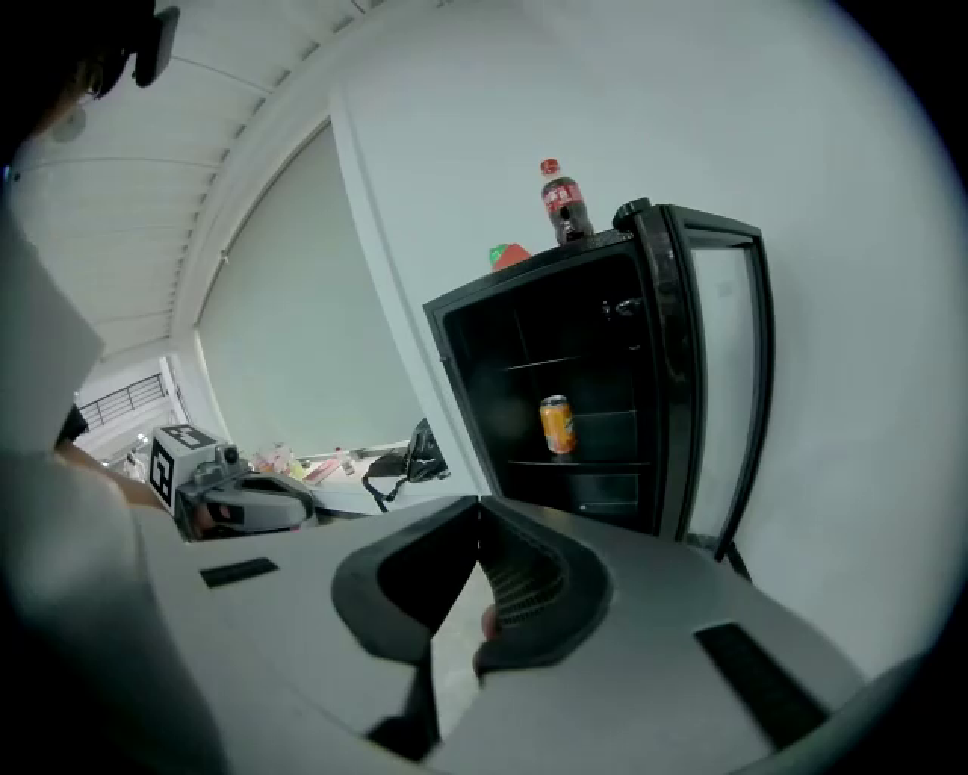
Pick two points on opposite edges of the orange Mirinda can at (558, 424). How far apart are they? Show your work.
Actual size: about 12.8 cm
Endpoints: (552, 395), (564, 453)
Size in pixels = sqrt((564 - 552)^2 + (453 - 395)^2) = 59 px
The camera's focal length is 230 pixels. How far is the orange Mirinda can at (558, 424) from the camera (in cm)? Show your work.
Distance = focal length * actual size / size in pixels = 230 * 12.8 / 59 = 49.9 cm
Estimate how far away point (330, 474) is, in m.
1.41
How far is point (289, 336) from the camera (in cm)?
125.2
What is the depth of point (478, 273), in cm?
70.3
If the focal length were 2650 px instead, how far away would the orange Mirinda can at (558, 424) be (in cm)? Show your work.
Distance = focal length * actual size / size in pixels = 2650 * 12.8 / 59 = 574.9 cm
